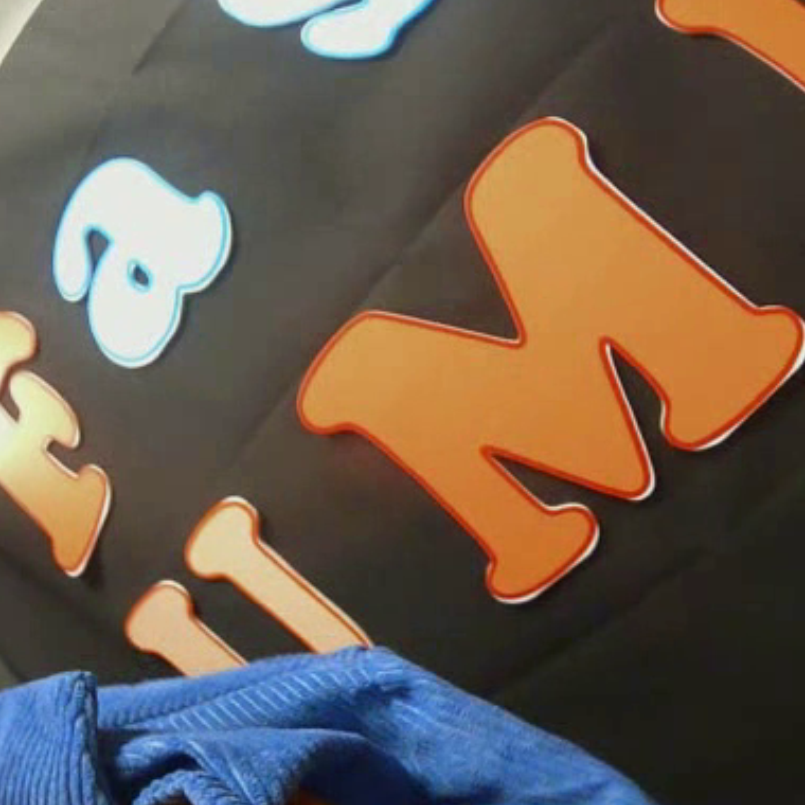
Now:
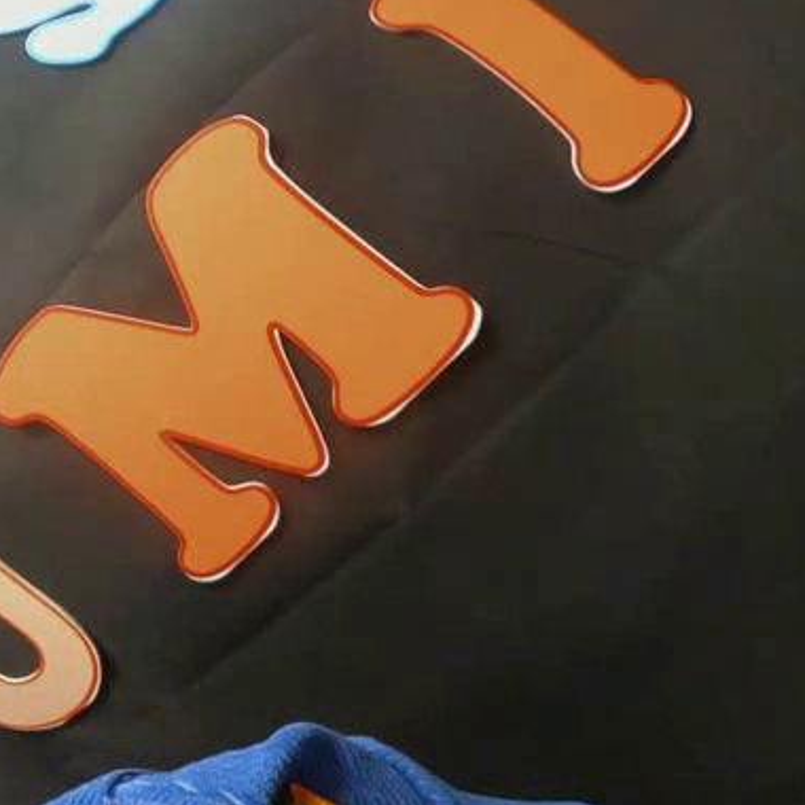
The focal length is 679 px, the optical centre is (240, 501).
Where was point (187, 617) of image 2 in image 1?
[486, 636]
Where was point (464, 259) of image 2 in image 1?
[788, 277]
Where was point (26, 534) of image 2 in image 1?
[324, 545]
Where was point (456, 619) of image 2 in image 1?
[753, 657]
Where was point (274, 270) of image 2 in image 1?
[604, 282]
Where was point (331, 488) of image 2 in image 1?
[652, 512]
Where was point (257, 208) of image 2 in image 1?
[583, 216]
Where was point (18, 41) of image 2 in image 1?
[291, 33]
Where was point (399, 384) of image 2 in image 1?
[730, 406]
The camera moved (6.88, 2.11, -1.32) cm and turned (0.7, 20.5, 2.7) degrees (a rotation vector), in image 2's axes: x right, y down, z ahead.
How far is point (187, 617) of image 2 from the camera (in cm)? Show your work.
Match in image 1: (486, 636)
Lens distortion: too large to triangulate
Estimated depth ≈ 66.0 cm
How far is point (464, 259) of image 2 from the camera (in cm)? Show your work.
Match in image 1: (788, 277)
Lens distortion: too large to triangulate
Estimated depth ≈ 50.9 cm
